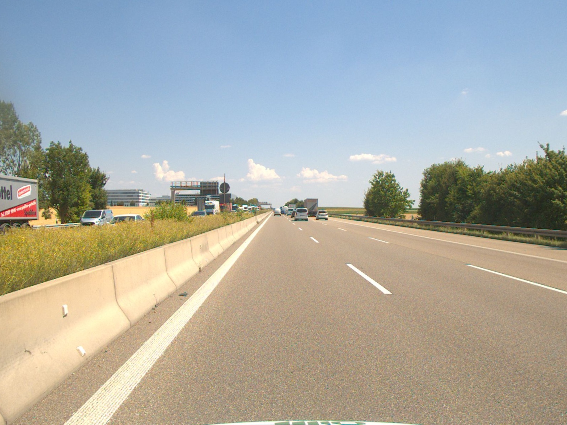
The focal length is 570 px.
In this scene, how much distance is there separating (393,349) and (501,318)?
9.28 ft

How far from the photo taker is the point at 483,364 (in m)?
5.88

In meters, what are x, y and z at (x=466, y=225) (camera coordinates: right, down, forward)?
(13.51, 0.91, 41.96)

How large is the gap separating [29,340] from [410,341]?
423 centimetres

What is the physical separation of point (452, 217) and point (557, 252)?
28.4m

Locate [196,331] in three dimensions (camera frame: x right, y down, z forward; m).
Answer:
(-1.11, 1.45, 7.37)

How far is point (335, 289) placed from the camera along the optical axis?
1144cm

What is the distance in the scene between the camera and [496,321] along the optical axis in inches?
321

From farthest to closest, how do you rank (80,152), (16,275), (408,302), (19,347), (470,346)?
(80,152) → (408,302) → (470,346) → (16,275) → (19,347)

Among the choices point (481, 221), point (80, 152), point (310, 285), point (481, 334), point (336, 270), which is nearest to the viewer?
point (481, 334)

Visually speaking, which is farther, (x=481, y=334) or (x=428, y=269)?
(x=428, y=269)

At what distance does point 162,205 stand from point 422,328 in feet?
49.3

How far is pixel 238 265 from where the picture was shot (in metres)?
16.6

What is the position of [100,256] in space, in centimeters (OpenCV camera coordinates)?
(-269, 62, 846)

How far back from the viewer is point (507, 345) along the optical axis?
6702mm

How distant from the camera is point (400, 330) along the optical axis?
746 cm

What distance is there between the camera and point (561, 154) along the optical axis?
36370mm

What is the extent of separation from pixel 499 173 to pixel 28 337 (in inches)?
1662

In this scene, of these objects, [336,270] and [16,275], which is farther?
[336,270]

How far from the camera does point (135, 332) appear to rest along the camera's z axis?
733 centimetres

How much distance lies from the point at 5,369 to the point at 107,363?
1470 millimetres

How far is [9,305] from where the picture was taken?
455 cm
